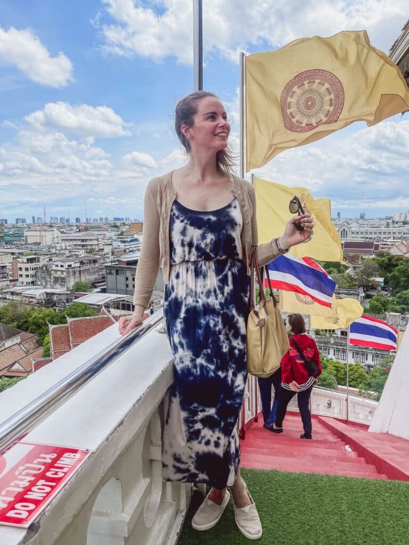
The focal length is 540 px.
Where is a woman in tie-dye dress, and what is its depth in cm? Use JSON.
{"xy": [204, 304], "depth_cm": 187.5}
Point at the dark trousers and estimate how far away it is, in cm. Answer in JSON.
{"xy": [301, 406], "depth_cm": 457.8}
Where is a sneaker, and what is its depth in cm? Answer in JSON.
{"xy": [248, 519], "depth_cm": 211.1}
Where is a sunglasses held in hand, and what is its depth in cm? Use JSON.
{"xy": [297, 211], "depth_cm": 202.2}
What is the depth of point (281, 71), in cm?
475.8
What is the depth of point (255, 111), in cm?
490.6
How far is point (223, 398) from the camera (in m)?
1.915
